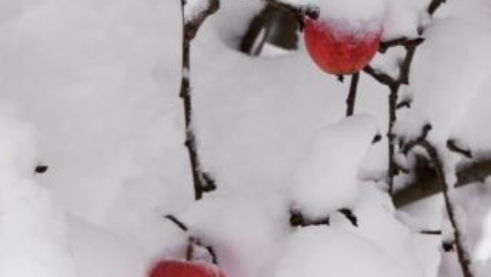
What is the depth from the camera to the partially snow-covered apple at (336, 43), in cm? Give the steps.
Opposite edges: (302, 28), (380, 47)
Actual span parallel to the image plane ≈ 4.9 cm
Span in the image = √((380 − 302)² + (47 − 28)²) = 80 px
Focal length ≈ 4640 px
Distance = focal length × actual span / span in the image = 4640 × 4.9 / 80 = 284.2 cm
